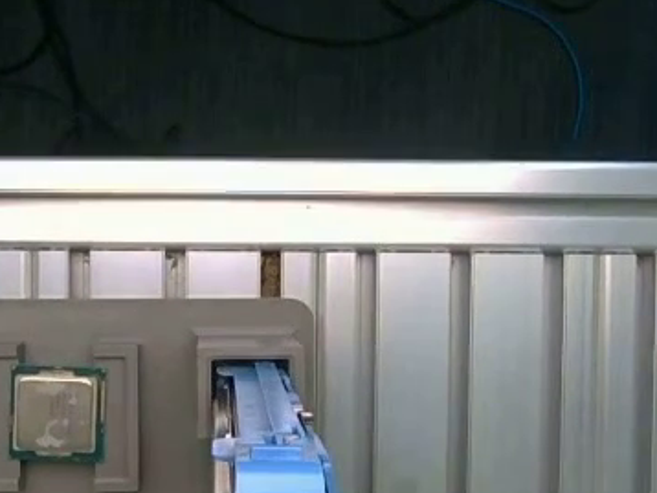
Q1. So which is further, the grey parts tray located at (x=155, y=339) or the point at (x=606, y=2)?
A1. I think the point at (x=606, y=2).

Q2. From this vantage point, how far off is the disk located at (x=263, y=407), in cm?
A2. About 19 cm from the camera.

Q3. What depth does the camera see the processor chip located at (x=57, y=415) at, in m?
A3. It's about 0.27 m away.

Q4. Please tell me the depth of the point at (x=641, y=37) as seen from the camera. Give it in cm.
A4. The depth is 119 cm.

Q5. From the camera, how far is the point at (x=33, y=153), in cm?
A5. 105 cm.

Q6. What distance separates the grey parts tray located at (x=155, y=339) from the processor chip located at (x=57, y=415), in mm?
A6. My estimate is 48 mm.

